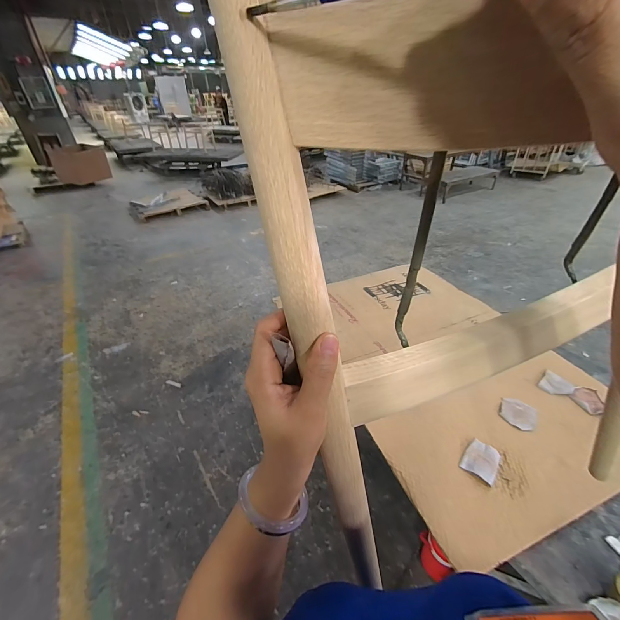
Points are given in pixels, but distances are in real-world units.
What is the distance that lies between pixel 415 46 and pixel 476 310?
5.367 feet

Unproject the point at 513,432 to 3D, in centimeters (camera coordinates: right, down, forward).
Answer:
(68.5, 41.3, 104.1)

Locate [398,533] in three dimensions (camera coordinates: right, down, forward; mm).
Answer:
(404, 1016, 1405)

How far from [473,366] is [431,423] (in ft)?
2.74

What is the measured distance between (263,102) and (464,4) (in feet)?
0.33

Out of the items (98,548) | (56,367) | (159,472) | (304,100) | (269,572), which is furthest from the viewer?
(56,367)

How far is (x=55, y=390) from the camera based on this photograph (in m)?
2.06

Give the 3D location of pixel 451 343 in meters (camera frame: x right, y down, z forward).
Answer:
(0.142, 0.034, 0.311)

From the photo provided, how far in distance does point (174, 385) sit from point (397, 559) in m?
1.55

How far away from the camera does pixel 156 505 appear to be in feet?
4.82

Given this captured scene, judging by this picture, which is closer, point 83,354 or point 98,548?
point 98,548

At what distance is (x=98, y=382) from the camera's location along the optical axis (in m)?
2.12

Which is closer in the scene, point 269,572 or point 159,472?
point 269,572

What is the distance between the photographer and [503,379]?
1.19 meters

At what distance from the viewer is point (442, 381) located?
312mm

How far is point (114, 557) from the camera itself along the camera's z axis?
4.256ft

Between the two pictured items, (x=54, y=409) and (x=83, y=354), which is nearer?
(x=54, y=409)

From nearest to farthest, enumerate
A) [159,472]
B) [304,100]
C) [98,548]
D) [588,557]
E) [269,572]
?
1. [304,100]
2. [269,572]
3. [588,557]
4. [98,548]
5. [159,472]

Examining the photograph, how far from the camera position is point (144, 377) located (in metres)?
2.14

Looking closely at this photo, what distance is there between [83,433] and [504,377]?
216.9 cm

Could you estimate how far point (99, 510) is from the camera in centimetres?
143.3

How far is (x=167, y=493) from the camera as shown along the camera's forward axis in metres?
1.50

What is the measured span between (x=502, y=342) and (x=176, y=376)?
2142mm
